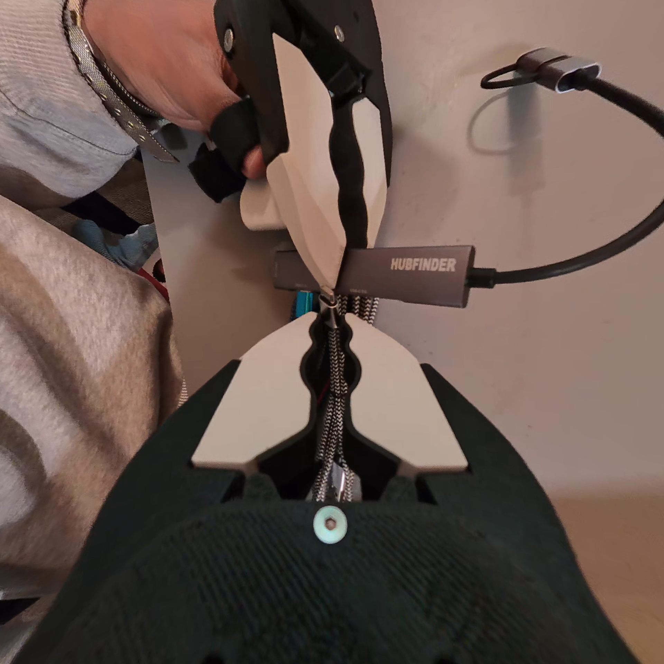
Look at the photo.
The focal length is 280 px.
depth of the slim grey hub at 406,275 = 4 inches
estimated depth of the pale table at 503,359 = 7 inches
Euclidean distance the slim grey hub at 406,275 to the pale table at 503,359 = 4 inches
camera depth of the surface at 175,444 = 3 inches
the surface at 123,234 vs the surface at 620,231 depth delta = 11 inches
